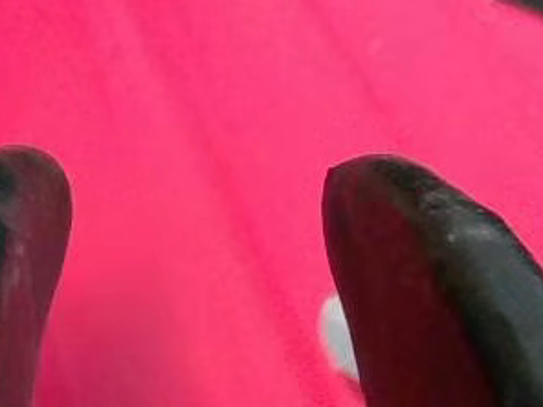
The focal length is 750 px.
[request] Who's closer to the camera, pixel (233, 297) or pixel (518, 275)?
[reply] pixel (518, 275)
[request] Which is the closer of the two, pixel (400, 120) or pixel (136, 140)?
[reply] pixel (136, 140)
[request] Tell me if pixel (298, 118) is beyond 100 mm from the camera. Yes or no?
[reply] yes
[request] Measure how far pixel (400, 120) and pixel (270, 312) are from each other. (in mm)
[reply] 70
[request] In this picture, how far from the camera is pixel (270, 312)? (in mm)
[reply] 153
